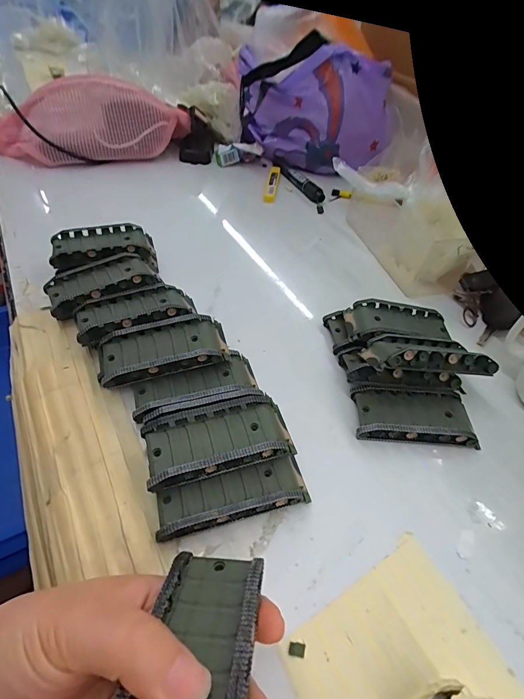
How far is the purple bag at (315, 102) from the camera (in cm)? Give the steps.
Endpoints: (239, 105), (388, 105)
Actual span ≈ 23.2 cm
Span in the image = 388 − 239 = 149 px
Focal length ≈ 370 px
Depth = focal length × actual span / span in the image = 370 × 23.2 / 149 = 57.6 cm
